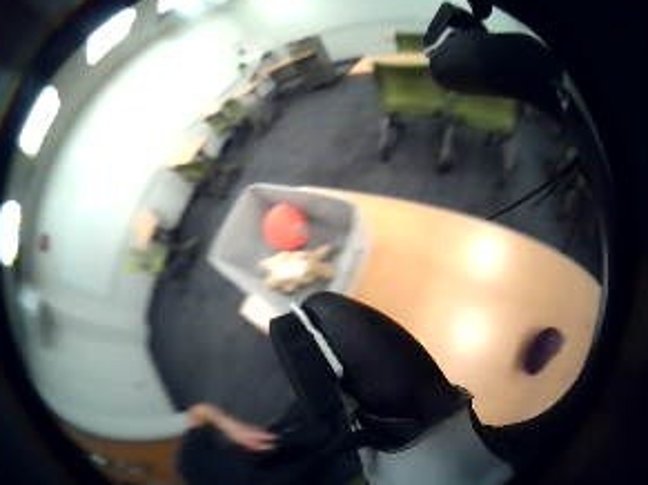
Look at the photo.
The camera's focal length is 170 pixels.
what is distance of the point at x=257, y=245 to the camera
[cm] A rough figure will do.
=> about 48cm
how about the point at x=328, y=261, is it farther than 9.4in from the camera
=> yes
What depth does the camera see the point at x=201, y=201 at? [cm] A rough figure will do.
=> about 190cm
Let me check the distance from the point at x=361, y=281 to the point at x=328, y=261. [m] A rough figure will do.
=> about 0.10m
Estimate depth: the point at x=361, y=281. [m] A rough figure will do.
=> about 0.42m
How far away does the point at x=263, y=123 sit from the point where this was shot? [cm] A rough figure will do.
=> about 209cm
